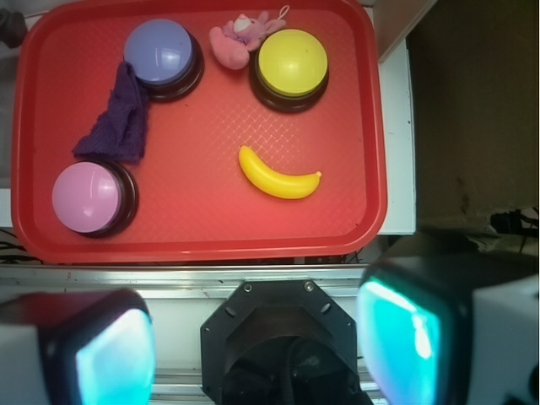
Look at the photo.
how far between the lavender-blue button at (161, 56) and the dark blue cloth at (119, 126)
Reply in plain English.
About 81 millimeters.
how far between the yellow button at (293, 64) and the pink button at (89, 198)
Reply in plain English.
About 237 millimeters.
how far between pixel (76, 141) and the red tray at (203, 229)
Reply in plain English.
About 174 millimeters.
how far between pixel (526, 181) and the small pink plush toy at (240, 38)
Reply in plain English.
About 318 millimeters.
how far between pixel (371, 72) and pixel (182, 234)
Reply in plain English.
About 272 millimeters.
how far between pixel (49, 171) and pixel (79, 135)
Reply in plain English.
About 53 millimeters.
